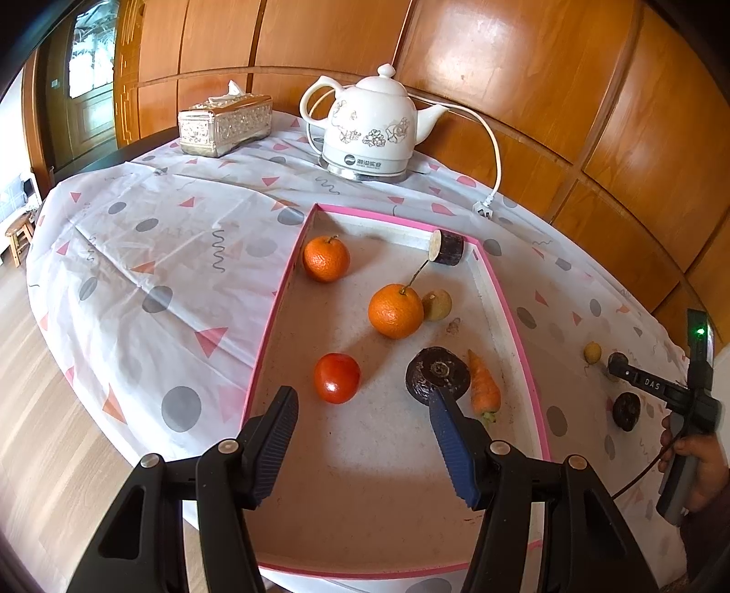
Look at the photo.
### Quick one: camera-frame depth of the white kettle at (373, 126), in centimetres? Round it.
33

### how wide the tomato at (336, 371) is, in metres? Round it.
0.03

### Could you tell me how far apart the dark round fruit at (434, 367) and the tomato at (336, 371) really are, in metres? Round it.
0.06

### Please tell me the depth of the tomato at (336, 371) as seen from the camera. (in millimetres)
159

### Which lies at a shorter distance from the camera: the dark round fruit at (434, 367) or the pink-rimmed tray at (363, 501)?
pink-rimmed tray

